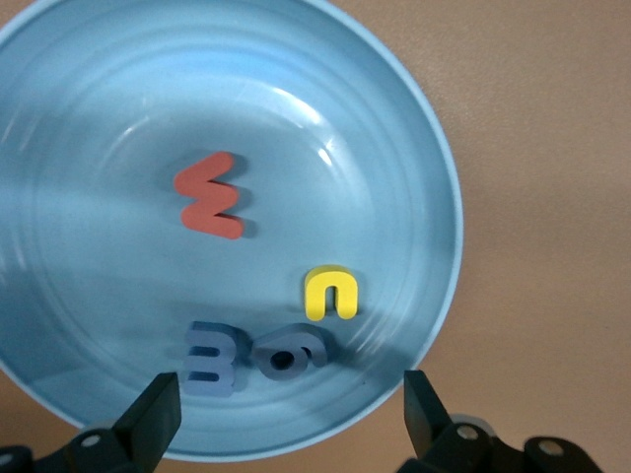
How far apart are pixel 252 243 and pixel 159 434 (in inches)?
3.13

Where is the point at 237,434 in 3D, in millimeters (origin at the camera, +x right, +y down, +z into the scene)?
(-38, 93, 179)

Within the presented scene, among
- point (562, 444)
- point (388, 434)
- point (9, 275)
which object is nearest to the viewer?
point (562, 444)

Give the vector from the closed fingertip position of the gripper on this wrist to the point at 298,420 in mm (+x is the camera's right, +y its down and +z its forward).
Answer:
(2, 27, 16)

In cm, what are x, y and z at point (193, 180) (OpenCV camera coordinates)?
(-4.9, -2.3, 15.1)

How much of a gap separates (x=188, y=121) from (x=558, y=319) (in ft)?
0.651

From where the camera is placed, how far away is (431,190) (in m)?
0.153

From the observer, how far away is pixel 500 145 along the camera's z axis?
6.51 inches

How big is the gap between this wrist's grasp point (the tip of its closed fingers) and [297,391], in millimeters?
26

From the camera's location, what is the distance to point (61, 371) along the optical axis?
0.546 ft

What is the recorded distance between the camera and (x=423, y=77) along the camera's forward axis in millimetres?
156

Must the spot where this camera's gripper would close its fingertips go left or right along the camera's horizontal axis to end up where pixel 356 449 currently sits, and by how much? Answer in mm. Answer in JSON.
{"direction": "right", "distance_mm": 32}

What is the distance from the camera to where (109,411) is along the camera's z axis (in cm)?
17.2

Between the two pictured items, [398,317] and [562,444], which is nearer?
[562,444]

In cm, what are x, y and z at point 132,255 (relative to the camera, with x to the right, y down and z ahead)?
(-8.1, 0.8, 16.6)

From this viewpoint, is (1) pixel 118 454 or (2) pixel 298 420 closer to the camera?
(1) pixel 118 454

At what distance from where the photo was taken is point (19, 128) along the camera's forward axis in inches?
5.53

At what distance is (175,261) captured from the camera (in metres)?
0.168

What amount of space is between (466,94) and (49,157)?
17.1 centimetres

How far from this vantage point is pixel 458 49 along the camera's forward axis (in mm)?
153

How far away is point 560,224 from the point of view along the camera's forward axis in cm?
17.7

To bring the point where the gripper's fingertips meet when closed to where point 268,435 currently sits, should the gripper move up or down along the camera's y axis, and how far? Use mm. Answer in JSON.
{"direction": "down", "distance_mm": 33}

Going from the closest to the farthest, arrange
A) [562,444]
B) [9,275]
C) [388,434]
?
[562,444] < [9,275] < [388,434]

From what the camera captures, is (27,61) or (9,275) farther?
(9,275)

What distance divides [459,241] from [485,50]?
79 mm

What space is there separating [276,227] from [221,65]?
2.67 inches

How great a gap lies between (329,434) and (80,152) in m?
0.160
